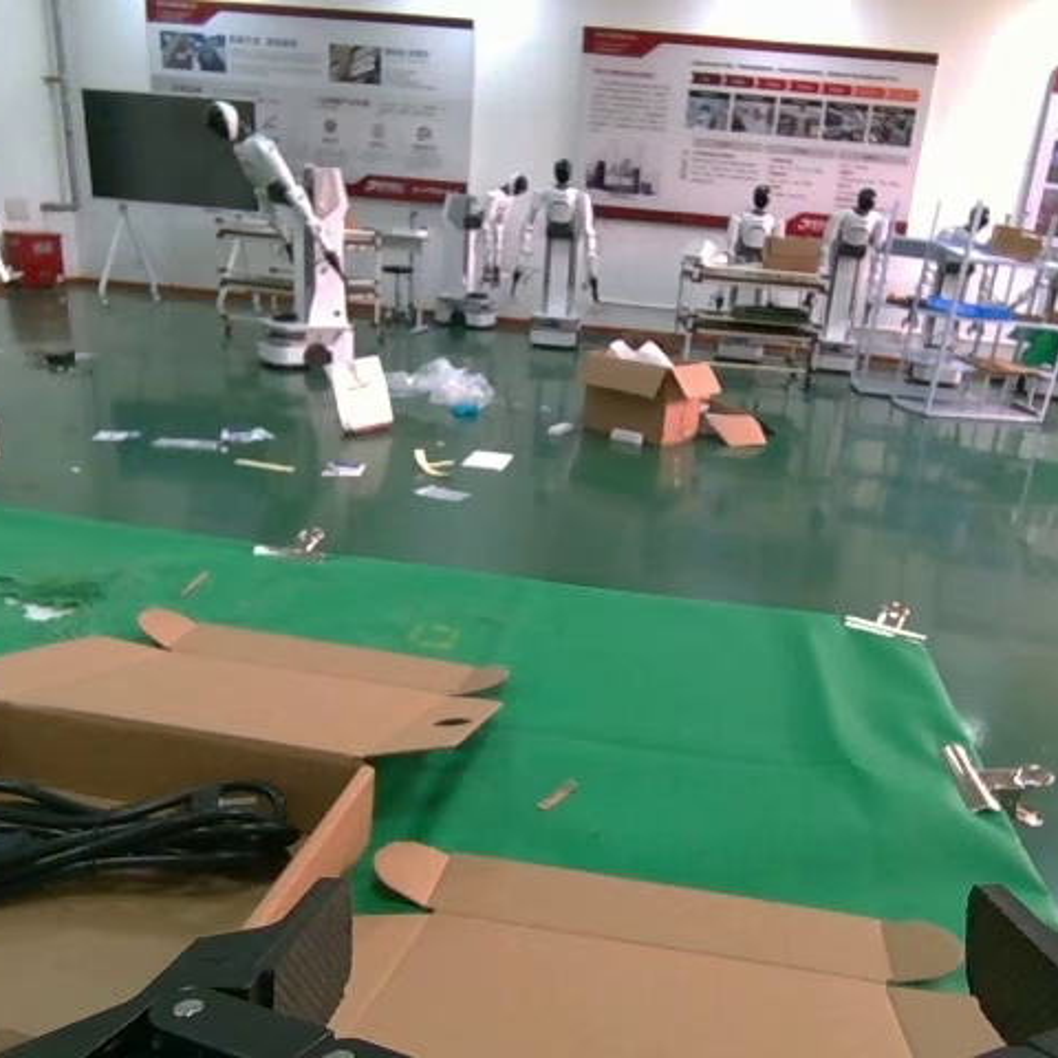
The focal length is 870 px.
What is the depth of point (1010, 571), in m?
3.403
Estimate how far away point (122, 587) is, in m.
0.780
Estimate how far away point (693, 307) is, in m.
6.751
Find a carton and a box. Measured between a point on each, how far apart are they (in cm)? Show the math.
Carton: pixel (644, 397), depth ≈ 456.1 cm
Box: pixel (98, 717), depth ≈ 50.1 cm
Gap across the image ≈ 96.2 cm
Depth gap = 456.1 - 50.1 = 406.0 cm
Distance = √(gap across the image² + depth gap²) = √(96.2² + 406.0²) = 417.2 cm
